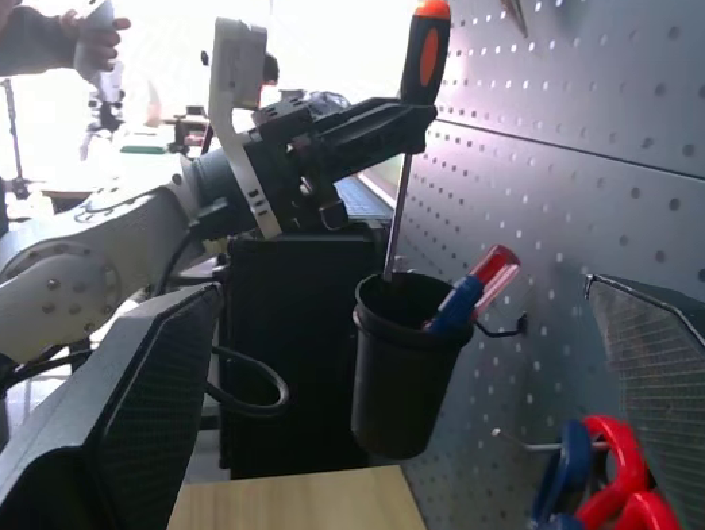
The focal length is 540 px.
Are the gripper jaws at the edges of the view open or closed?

The gripper jaws are open, with a wide gap between them.

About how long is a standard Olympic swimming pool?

An Olympic swimming pool is 50 metres long.

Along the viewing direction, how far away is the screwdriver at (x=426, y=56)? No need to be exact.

273 millimetres

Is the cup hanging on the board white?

No, the cup is black.

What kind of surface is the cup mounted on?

It is mounted on a grey pegboard full of small holes.

